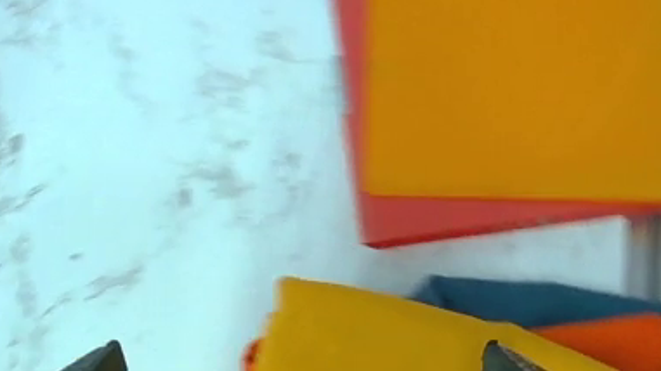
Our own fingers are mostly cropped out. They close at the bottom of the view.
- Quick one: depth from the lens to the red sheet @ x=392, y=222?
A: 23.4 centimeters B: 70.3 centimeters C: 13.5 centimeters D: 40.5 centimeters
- D
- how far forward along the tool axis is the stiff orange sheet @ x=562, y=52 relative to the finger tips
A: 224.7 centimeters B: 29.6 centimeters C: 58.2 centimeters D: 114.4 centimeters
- B
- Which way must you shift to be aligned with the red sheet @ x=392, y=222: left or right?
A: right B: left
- A
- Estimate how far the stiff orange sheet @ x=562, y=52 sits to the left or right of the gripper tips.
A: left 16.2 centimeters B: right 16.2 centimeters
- B
